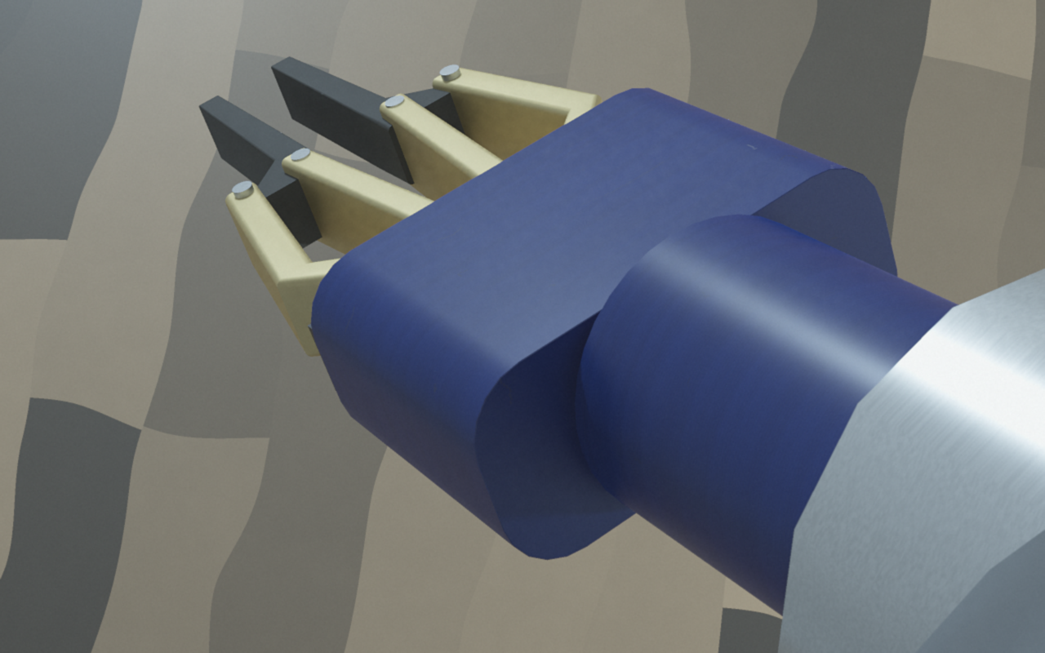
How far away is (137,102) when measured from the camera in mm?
887

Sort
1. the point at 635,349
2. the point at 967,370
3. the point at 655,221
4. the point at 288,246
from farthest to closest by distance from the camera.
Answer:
the point at 288,246 → the point at 655,221 → the point at 635,349 → the point at 967,370

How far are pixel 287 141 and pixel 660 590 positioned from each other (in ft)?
1.390

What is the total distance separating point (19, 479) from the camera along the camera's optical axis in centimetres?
83.7

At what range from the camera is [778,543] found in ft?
0.931

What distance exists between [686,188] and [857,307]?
6.5 cm

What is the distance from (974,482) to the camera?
240 mm

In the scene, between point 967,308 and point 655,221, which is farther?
point 655,221

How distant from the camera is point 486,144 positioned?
1.455 ft

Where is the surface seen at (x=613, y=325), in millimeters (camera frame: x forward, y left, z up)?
(319, -15, 0)

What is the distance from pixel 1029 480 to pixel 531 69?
67.4 cm

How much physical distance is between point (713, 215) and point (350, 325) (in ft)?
0.225

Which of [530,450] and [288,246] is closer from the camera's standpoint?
[530,450]

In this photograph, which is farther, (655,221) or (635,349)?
(655,221)

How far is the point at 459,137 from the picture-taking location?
415 millimetres

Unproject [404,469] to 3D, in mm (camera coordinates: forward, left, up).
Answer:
(839, 50, -61)

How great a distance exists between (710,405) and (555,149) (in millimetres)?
95

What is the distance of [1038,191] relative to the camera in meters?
0.879

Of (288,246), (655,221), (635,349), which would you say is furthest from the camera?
(288,246)

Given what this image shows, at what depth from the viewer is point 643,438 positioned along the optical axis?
0.310m

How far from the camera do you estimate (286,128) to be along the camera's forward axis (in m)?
0.884

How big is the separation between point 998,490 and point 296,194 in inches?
8.89

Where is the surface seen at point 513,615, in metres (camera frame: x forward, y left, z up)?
(0.822, 0.004, -0.120)
